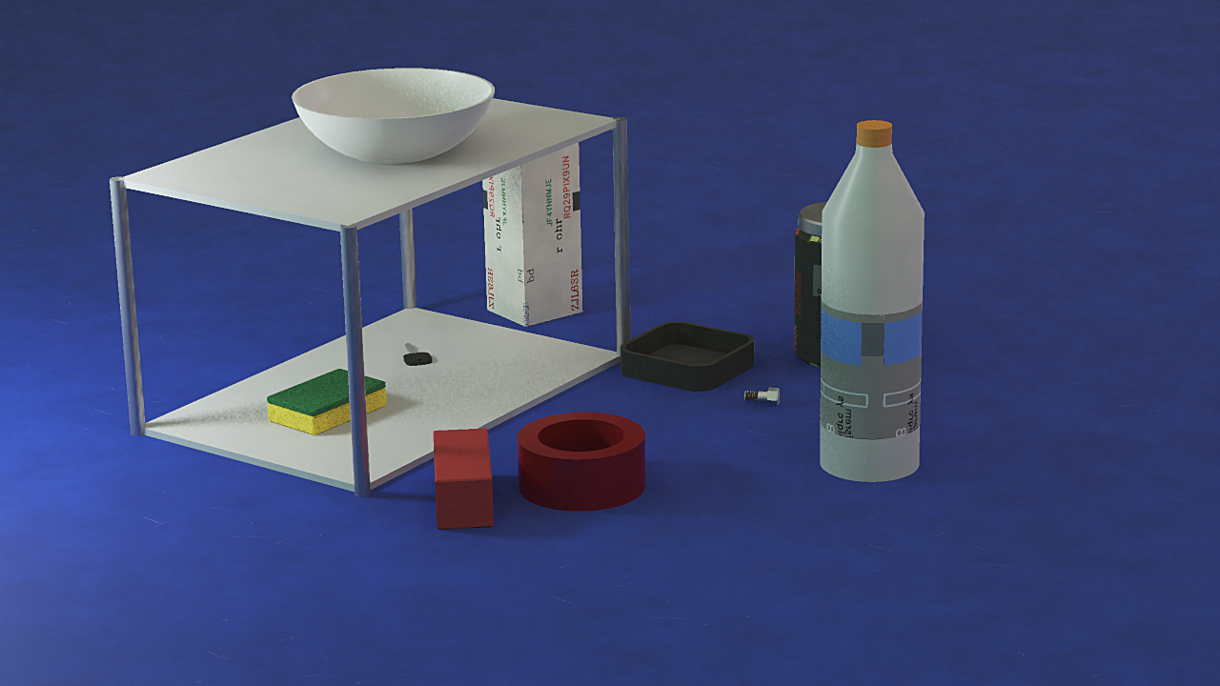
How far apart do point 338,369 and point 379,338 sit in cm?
15.9

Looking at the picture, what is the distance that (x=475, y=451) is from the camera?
2.36 meters

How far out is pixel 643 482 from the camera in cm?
237.9

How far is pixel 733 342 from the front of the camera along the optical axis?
2.69m

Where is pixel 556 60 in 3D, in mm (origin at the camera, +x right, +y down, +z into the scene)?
(-76, -399, 3862)

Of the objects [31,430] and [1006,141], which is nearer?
[31,430]

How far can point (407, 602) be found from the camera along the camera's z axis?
2.18 metres

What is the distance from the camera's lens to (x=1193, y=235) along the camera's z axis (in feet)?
9.98

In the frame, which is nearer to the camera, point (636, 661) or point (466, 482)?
point (636, 661)

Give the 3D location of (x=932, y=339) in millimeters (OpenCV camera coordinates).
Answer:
(323, -3, 2736)

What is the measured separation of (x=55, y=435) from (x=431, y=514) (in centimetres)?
41.1

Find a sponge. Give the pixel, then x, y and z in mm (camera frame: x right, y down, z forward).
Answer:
(321, 402), at (-265, 55, 2512)

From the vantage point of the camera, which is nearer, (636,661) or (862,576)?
(636,661)

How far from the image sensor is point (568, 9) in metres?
4.17

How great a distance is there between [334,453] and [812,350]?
49.6cm

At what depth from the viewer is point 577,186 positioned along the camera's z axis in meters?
2.79

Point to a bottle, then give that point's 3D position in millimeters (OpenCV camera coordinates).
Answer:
[871,316], at (224, -22, 2341)

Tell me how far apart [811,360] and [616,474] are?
387 millimetres

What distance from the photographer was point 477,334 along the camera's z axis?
9.037 ft
